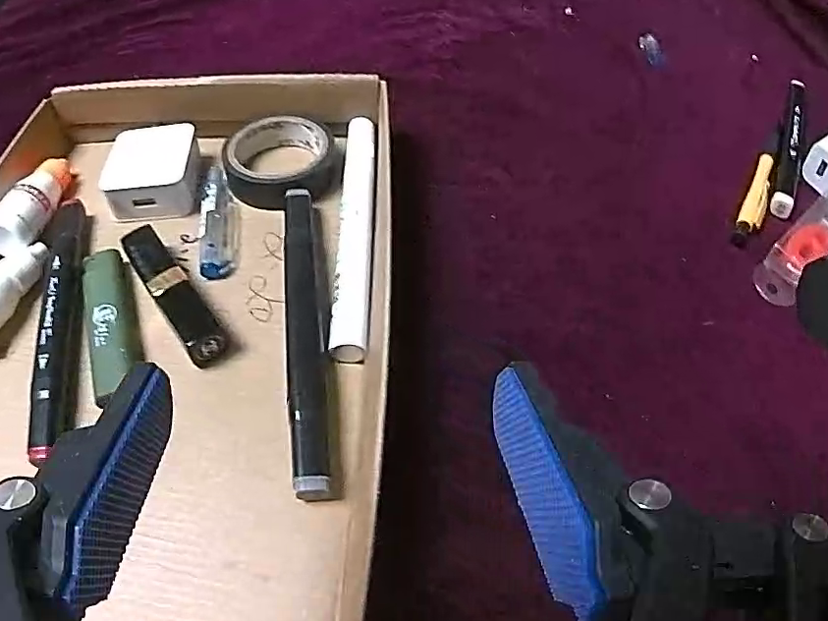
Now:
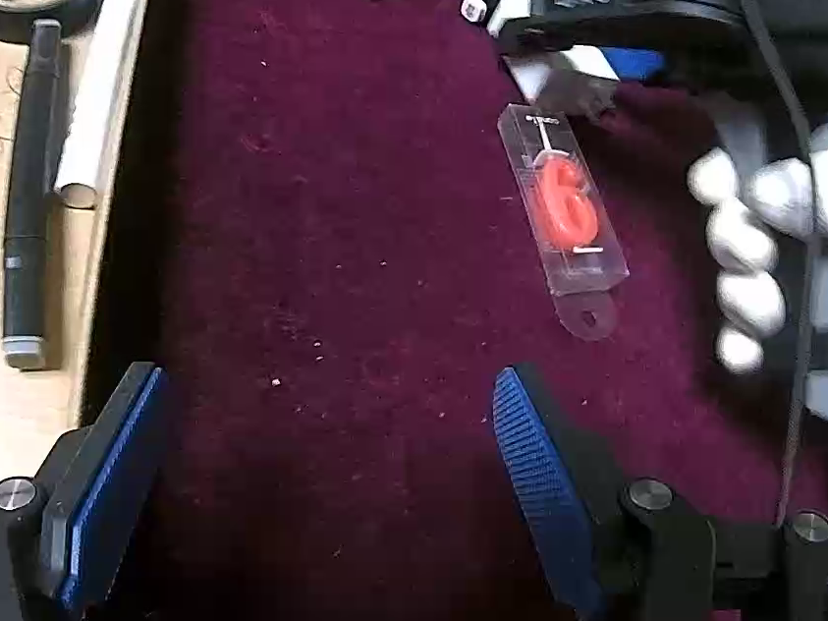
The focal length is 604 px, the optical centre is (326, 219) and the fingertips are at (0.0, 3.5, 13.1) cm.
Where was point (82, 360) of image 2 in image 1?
[373, 498]
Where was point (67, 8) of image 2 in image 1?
[313, 177]
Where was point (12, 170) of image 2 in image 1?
[288, 332]
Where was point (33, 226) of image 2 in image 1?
[314, 382]
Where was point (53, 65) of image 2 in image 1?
[310, 233]
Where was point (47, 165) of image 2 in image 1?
[320, 327]
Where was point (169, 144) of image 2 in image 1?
[421, 301]
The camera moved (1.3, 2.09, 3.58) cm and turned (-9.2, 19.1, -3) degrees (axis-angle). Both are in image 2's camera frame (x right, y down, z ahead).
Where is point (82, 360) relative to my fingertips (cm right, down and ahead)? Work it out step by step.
Same point in image 1: (373, 498)
Lens distortion: too large to triangulate
Depth: about 12.6 cm
Right of the camera: about -5.5 cm
Down from the camera: about 3.2 cm
Offset = (right, down, depth) - fingertips = (-5.5, 3.2, 12.6) - (0.0, 3.5, 13.1) = (-5.5, -0.3, -0.5) cm
Would the fingertips close on that exact spot? no
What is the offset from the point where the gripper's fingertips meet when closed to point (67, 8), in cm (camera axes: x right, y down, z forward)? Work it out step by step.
Same point in image 1: (313, 177)
Lens distortion: too large to triangulate
Depth: about 22.5 cm
Right of the camera: about -10.9 cm
Down from the camera: about -8.8 cm
Offset = (right, down, depth) - fingertips = (-10.9, -8.8, 22.5) - (0.0, 3.5, 13.1) = (-10.9, -12.3, 9.4) cm
Would the fingertips close on that exact spot? no
